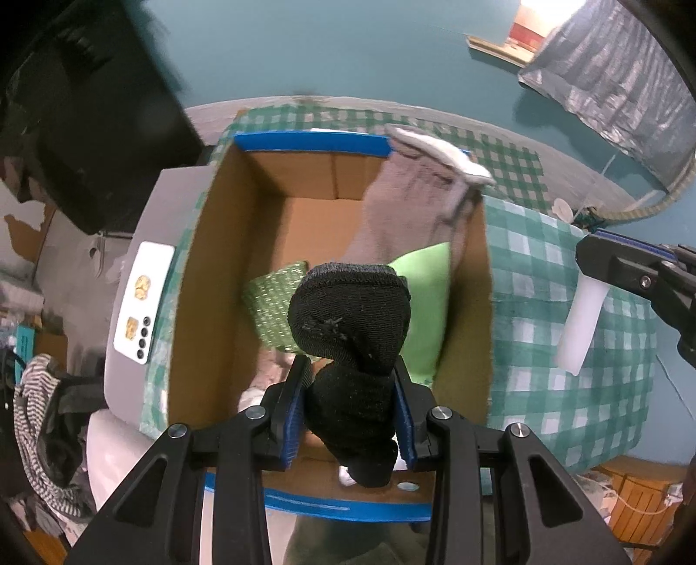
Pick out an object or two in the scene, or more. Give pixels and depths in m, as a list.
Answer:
- white phone (142, 300): 0.277 m
- grey sock (413, 204): 0.178 m
- black sock (352, 330): 0.090 m
- green sponge cloth (272, 304): 0.268 m
- open cardboard box (209, 270): 0.212 m

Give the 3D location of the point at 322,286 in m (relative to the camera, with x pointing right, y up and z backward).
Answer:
(-0.009, 0.002, -0.094)

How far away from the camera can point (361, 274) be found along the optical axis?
0.10 meters

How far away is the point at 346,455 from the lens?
0.323 ft

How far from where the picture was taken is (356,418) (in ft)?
0.30

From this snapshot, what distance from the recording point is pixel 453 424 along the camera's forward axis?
70mm

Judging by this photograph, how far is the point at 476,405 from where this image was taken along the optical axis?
162mm

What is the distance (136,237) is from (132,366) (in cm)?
18.8

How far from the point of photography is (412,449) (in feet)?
0.23

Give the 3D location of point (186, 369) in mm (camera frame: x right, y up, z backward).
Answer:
(-129, -62, -181)

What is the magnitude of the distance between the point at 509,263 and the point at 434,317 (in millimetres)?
159

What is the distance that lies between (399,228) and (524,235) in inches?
9.14

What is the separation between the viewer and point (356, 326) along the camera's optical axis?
91mm

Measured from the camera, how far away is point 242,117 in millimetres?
760

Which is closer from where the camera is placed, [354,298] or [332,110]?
[354,298]

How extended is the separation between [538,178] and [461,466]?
101.0 centimetres

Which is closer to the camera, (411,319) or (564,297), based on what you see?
(411,319)

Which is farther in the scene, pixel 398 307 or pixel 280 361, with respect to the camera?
pixel 280 361
